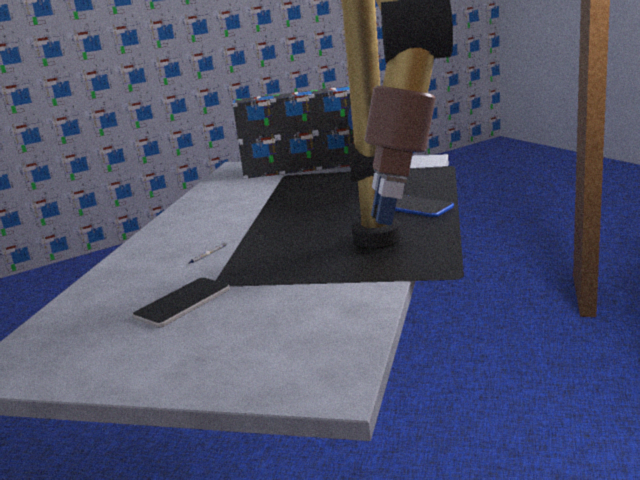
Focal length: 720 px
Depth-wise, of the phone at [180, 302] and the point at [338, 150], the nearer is the phone at [180, 302].
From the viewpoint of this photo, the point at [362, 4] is 3.8 feet away.
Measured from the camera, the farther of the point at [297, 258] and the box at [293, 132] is the box at [293, 132].
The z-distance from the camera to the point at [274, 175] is 6.1 feet.
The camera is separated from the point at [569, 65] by 15.9 feet.
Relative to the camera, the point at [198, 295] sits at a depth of 4.0 feet.
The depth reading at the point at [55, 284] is 12.3 feet.
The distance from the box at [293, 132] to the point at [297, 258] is 1.9 feet.
